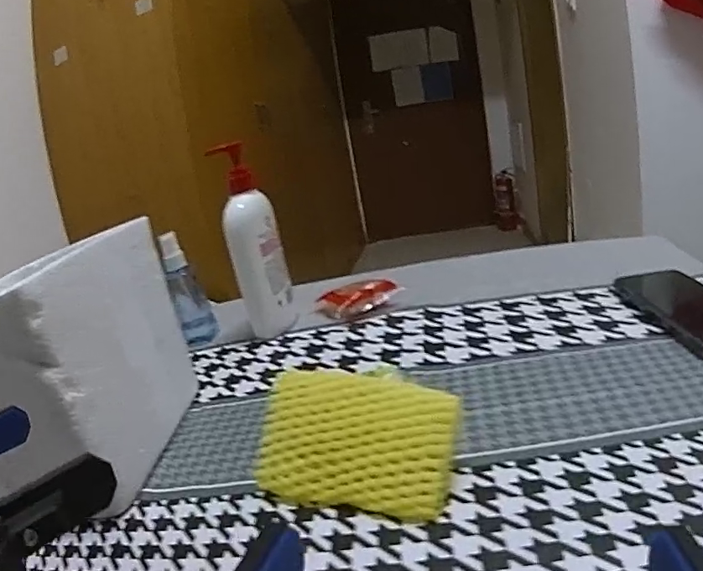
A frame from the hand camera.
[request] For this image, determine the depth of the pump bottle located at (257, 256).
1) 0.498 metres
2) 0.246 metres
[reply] 1
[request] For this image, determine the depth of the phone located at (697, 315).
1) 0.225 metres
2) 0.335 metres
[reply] 2
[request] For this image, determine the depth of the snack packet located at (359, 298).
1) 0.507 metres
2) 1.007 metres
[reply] 1
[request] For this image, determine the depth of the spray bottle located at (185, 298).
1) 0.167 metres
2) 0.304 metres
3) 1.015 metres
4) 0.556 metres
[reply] 4
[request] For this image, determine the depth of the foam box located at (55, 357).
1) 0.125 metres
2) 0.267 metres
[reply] 2
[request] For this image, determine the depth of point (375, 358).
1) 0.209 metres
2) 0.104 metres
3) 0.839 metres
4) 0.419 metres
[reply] 4
